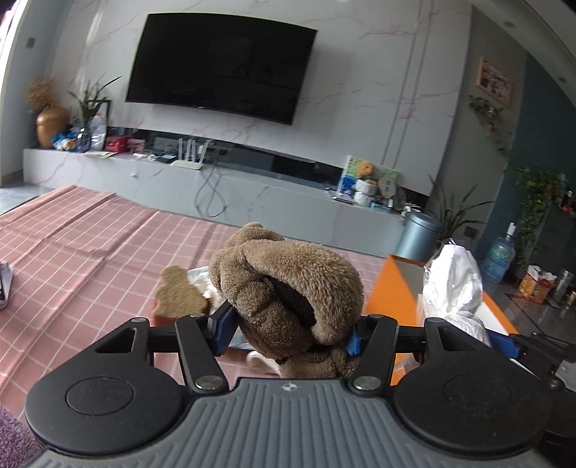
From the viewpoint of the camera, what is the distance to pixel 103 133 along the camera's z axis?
61.87 inches

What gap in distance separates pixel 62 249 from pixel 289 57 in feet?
5.286

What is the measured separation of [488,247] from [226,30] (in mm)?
2891

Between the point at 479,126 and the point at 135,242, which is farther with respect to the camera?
the point at 479,126

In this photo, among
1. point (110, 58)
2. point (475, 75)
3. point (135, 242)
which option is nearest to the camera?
point (135, 242)

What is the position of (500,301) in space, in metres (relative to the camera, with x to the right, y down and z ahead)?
(1.730, 0.509, 1.663)

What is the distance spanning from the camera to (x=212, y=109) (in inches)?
60.49

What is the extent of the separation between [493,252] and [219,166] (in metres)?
2.465

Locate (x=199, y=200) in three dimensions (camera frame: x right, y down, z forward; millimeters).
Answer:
(-573, -247, 1616)

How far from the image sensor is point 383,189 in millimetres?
1801

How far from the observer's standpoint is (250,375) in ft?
0.987

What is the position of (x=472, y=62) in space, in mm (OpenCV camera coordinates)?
(1502, -1464, 1464)

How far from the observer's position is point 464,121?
1.690 metres

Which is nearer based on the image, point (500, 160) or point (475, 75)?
point (475, 75)

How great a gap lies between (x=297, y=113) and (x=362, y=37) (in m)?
0.758

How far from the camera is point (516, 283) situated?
2.007 meters

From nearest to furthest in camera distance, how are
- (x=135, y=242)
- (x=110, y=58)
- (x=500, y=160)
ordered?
1. (x=135, y=242)
2. (x=110, y=58)
3. (x=500, y=160)

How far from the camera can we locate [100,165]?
4.800 feet

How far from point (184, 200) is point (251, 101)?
758 mm

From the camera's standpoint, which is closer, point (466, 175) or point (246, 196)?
point (246, 196)

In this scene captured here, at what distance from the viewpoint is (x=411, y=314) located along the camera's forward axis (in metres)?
0.315

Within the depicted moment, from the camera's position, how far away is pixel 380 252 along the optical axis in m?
1.824

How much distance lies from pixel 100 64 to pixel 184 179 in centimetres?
131.9
